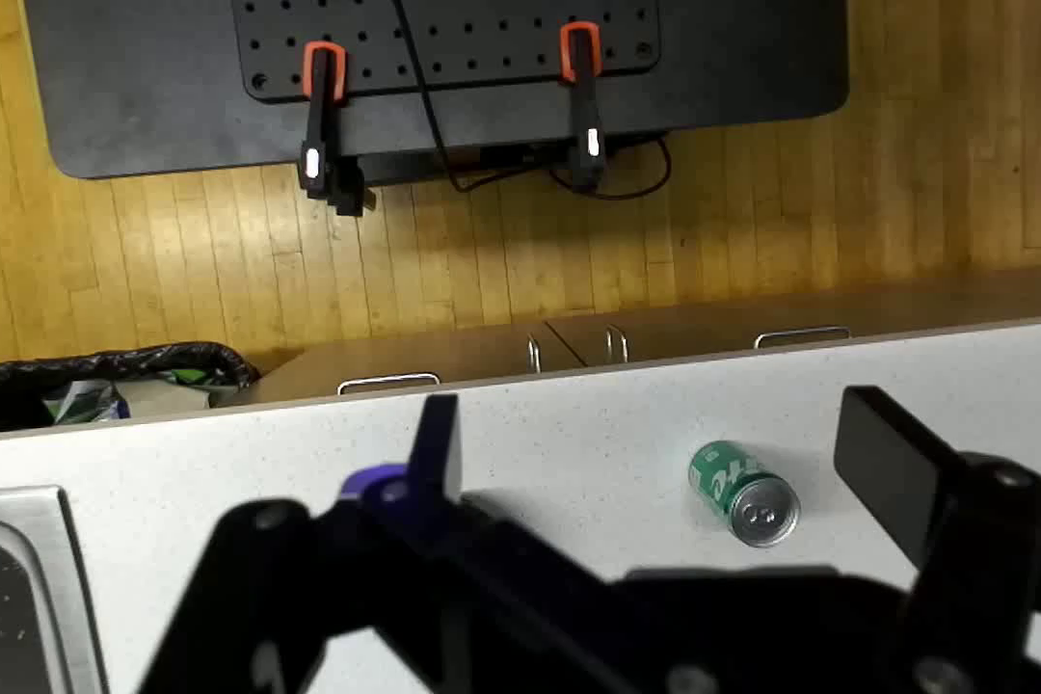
Q: How long is the can please?
A: 105 millimeters, roughly.
